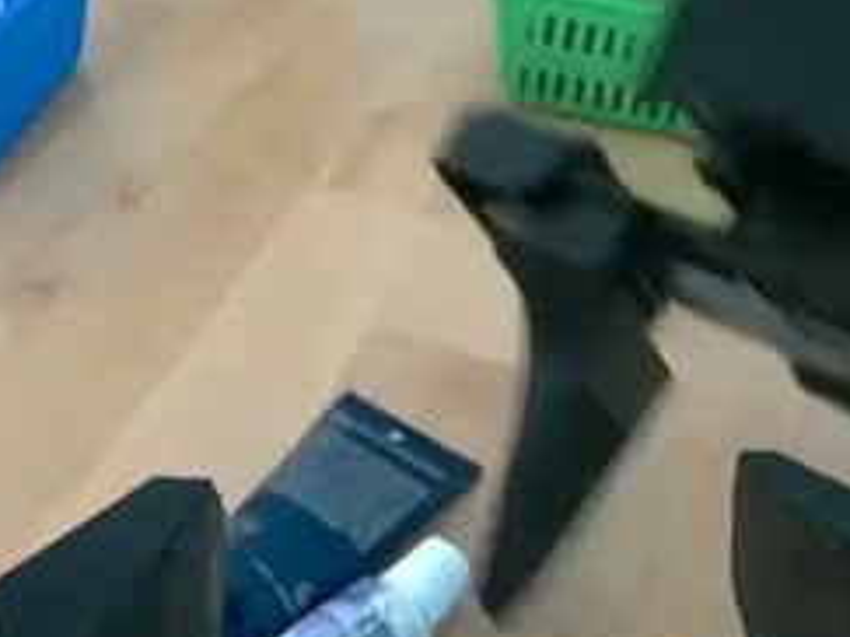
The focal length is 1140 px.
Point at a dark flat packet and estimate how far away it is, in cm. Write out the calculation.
Pixel: (341, 495)
Edge pixels: (267, 478), (359, 579)
Apparent span = sqrt((359 - 267)^2 + (579 - 478)^2) = 137 px
True span ≈ 3.4 cm
Depth = focal length * true span / apparent span = 1140 * 3.4 / 137 = 28.3 cm
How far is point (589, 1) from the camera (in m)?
0.38
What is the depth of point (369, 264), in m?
0.36
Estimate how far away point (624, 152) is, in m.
0.41
